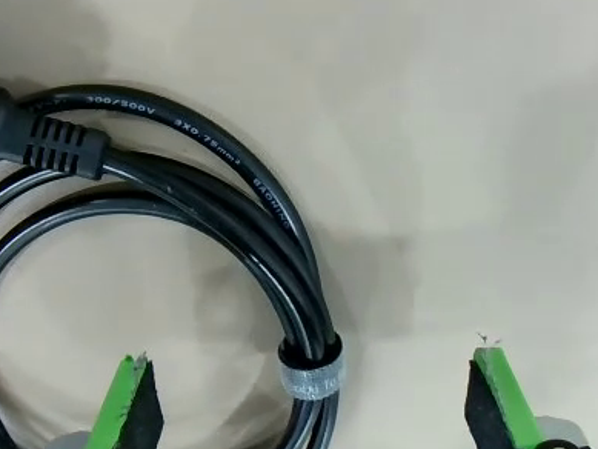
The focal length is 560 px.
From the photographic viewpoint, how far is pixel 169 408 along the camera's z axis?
0.18 m

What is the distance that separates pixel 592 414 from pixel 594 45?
146 mm

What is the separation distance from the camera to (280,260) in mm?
147

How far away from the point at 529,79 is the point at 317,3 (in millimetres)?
64

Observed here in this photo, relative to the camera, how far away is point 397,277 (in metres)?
0.17

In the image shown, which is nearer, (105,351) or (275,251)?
(275,251)

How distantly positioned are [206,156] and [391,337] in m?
0.08

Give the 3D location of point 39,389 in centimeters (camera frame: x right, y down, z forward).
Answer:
(-9.0, 5.7, 17.2)

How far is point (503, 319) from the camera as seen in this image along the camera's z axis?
17.6 centimetres

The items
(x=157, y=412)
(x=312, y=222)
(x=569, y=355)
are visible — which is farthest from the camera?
(x=569, y=355)

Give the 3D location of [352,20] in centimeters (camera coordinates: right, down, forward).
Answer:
(1.4, -5.3, 13.8)

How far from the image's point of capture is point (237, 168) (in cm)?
14.6

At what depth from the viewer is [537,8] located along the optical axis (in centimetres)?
14.0

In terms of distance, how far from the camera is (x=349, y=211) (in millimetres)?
157

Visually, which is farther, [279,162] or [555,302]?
[555,302]

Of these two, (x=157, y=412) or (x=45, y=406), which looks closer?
(x=157, y=412)

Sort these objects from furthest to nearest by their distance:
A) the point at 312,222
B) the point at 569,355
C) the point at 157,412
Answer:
the point at 569,355 > the point at 312,222 > the point at 157,412

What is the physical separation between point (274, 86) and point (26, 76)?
6.8cm

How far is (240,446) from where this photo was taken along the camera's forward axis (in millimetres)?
187

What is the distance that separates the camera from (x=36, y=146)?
124mm

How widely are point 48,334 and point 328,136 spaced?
10.7 cm

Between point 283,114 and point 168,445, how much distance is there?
12.2 centimetres

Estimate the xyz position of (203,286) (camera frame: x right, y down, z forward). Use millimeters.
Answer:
(-28, 18, 163)
